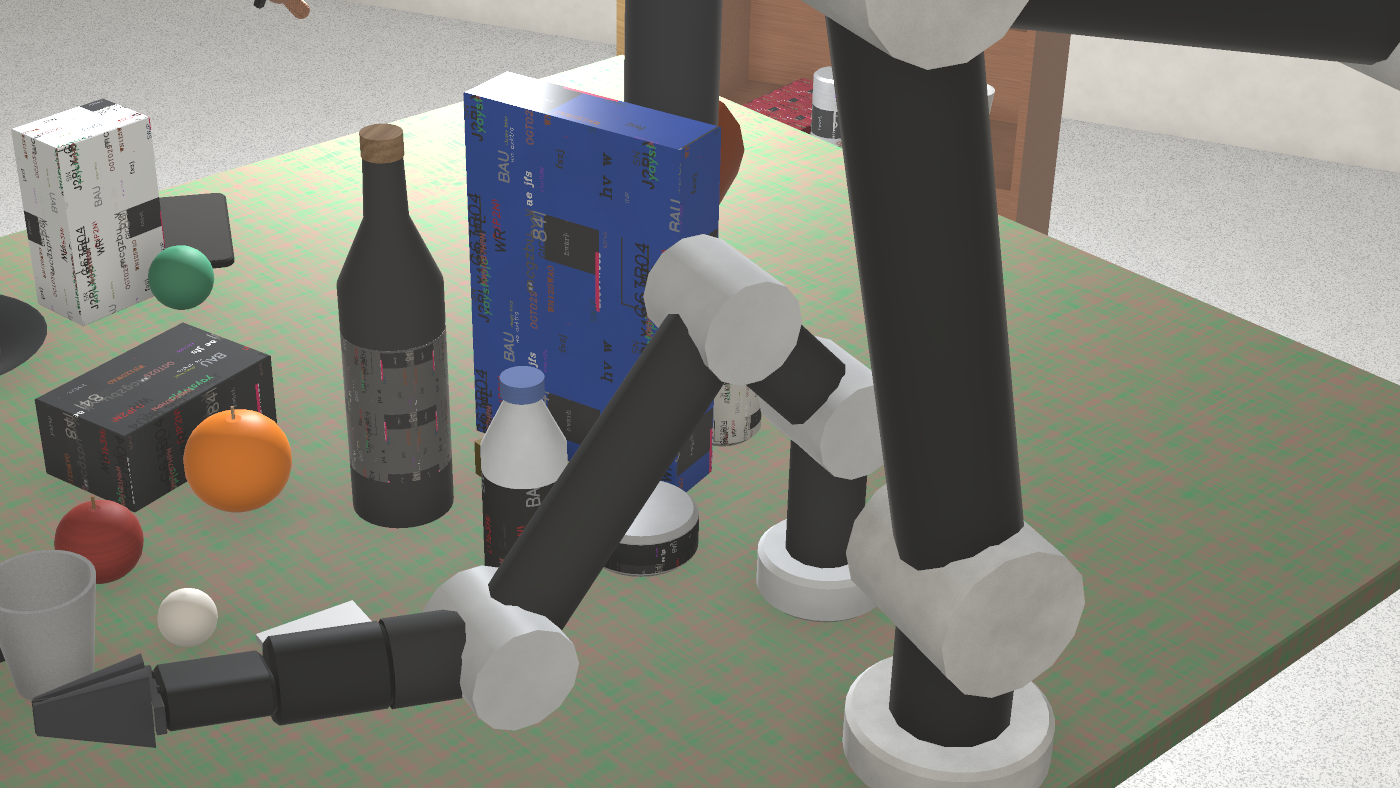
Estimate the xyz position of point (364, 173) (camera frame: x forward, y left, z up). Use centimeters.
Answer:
(142.4, 23.2, 15.2)

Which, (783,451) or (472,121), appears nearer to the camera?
(472,121)

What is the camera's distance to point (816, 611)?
1.43 metres

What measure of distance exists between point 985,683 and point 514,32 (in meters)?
3.32

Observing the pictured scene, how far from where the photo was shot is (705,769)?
51.34 inches

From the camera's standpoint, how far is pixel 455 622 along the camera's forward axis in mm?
1247

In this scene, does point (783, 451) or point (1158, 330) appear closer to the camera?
point (783, 451)

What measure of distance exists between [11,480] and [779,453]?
594 mm

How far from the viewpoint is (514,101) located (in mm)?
1501

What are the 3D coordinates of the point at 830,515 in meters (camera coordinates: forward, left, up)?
(1.418, -0.090, -0.083)

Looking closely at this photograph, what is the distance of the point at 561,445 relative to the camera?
1.40 m

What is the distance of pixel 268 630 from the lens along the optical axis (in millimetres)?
1412

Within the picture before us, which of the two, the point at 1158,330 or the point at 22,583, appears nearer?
the point at 22,583

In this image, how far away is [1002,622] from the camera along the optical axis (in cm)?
120.9

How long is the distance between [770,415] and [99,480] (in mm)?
521

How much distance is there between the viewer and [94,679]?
1.20 metres

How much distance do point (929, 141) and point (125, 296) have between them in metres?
1.00
